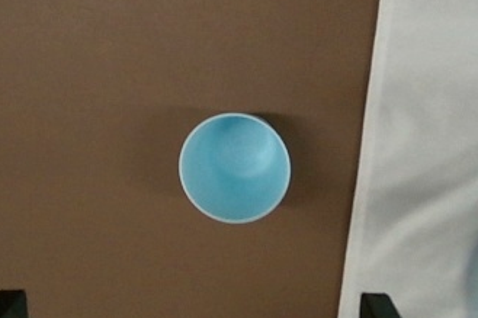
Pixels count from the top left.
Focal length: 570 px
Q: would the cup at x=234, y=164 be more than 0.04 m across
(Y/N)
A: Y
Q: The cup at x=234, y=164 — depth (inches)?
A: The camera is 17.8 in from the cup at x=234, y=164.
